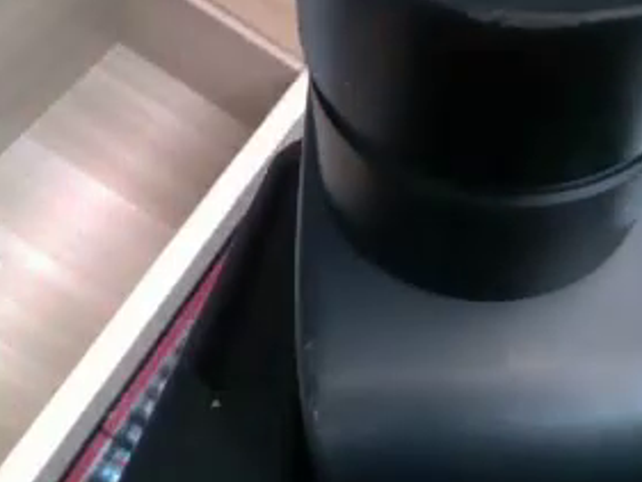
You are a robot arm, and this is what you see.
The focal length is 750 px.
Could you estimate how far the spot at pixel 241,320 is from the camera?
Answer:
8.7 centimeters.
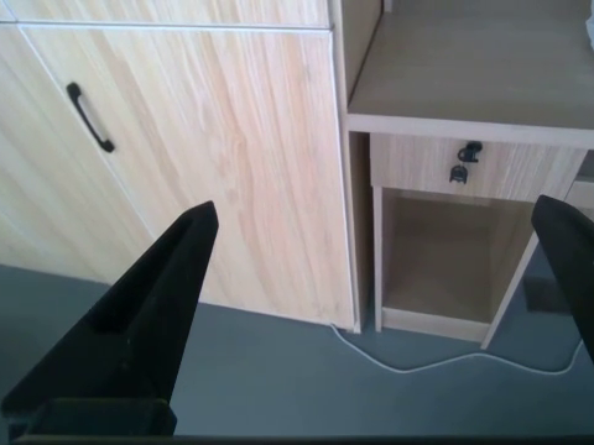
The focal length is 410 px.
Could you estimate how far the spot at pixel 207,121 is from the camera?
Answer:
61.4 centimeters.
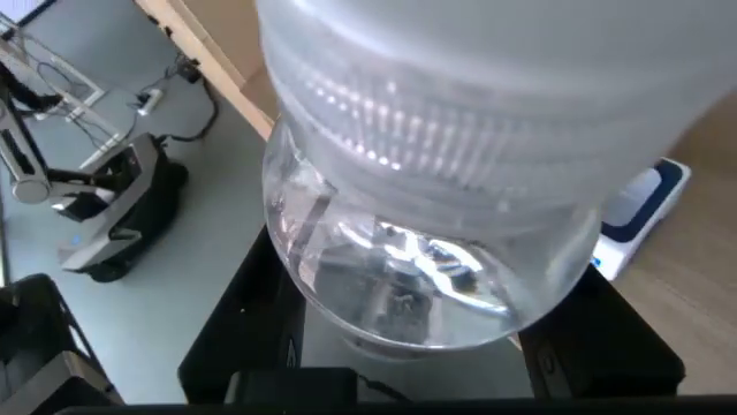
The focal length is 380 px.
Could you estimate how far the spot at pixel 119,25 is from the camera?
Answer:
280.2 centimeters.
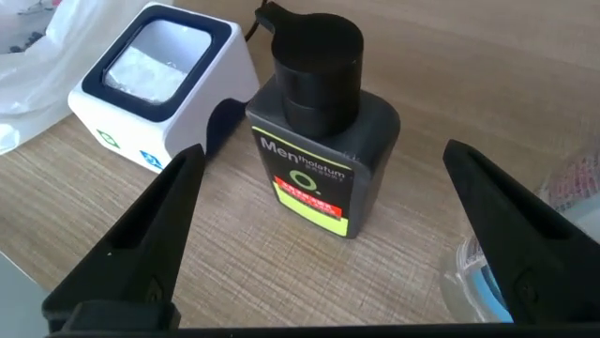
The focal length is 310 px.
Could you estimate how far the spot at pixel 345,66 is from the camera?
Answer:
10.1 centimeters.
